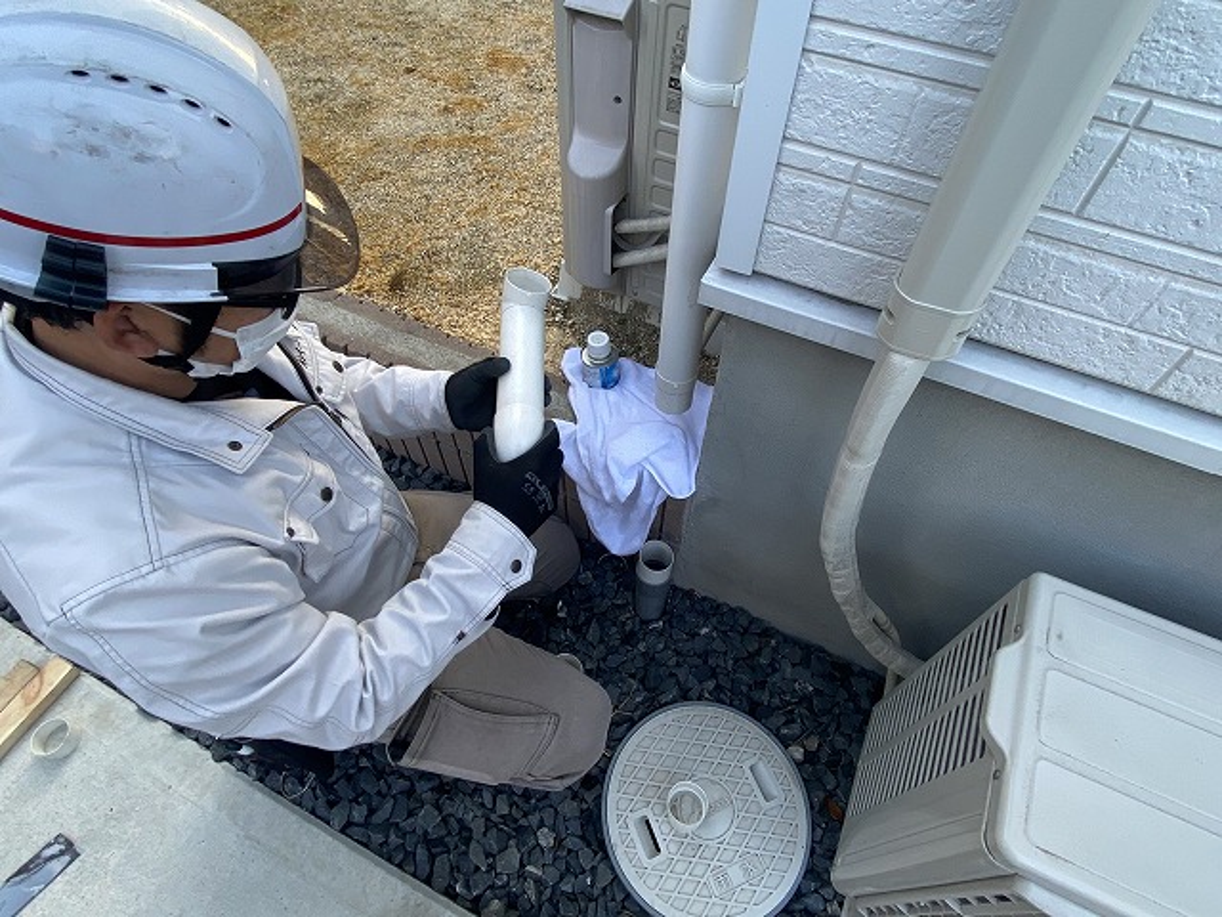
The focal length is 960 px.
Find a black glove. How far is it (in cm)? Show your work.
Location: (520, 480)
Opposite edges: (510, 520), (548, 421)
Apparent size = √((548 - 510)² + (520 - 421)²) = 106 px
Real size ≈ 13.3 cm
Depth = focal length · real size / apparent size = 960 · 13.3 / 106 = 120.5 cm
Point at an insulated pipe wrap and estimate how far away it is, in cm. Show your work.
Location: (850, 501)
Opposite edges: (858, 639), (888, 352)
Apparent size = √((888 - 858)² + (639 - 352)²) = 289 px
Real size ≈ 33.2 cm
Depth = focal length · real size / apparent size = 960 · 33.2 / 289 = 110.3 cm
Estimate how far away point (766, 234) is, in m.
1.107
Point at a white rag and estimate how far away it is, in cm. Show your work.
Location: (629, 451)
Opposite edges: (625, 360), (632, 553)
Apparent size = √((632 - 625)² + (553 - 360)²) = 193 px
Real size ≈ 29.8 cm
Depth = focal length · real size / apparent size = 960 · 29.8 / 193 = 148.2 cm
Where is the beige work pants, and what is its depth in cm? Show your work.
Location: (505, 682)
Opposite edges: (466, 495), (520, 786)
Apparent size = √((520 - 466)² + (786 - 495)²) = 296 px
Real size ≈ 42.8 cm
Depth = focal length · real size / apparent size = 960 · 42.8 / 296 = 138.8 cm
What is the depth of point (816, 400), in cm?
122.4
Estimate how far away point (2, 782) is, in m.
1.408
